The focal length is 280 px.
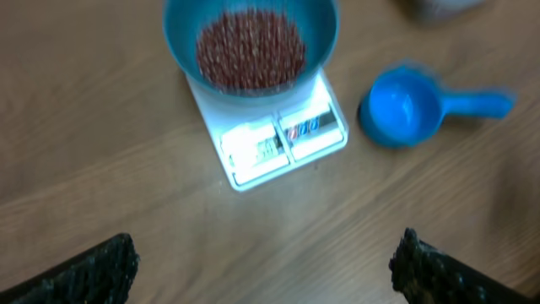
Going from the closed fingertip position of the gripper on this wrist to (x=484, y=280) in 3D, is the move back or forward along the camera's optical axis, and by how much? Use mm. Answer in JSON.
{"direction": "back", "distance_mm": 31}

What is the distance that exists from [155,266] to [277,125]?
0.702ft

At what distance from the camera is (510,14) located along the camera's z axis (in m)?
0.405

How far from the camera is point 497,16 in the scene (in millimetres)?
403

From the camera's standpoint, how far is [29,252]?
0.305 metres

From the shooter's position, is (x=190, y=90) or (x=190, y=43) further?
(x=190, y=90)

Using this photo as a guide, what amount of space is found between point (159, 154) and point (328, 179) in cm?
21.1

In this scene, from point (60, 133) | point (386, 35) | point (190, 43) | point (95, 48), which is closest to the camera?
point (190, 43)

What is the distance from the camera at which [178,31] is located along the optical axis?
0.281 meters

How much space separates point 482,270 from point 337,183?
203 millimetres

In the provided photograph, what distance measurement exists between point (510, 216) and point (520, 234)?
23 millimetres

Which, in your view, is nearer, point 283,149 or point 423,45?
point 283,149

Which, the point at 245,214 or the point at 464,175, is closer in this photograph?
the point at 245,214

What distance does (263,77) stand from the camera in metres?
0.305

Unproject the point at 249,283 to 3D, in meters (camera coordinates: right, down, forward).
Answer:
(-0.025, 0.149, 0.312)

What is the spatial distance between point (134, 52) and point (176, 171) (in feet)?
0.564

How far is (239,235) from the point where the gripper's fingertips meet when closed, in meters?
0.238

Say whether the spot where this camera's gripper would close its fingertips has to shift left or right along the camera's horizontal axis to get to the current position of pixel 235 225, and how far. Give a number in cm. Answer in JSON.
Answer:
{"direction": "left", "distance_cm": 4.0}

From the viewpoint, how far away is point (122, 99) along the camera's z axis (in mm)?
347

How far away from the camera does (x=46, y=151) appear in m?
0.329

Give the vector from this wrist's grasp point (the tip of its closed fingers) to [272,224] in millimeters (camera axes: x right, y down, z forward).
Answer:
(3, 51, 231)

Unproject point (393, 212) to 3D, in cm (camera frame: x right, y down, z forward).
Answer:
(15.1, 7.3, 33.7)

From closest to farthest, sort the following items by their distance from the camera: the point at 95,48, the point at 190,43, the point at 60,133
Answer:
the point at 190,43
the point at 60,133
the point at 95,48

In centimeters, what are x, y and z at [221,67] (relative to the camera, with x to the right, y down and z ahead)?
(-5.5, -9.6, 30.5)

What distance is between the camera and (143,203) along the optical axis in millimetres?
323

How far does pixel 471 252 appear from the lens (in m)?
0.332

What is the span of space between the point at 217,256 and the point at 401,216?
0.745 ft
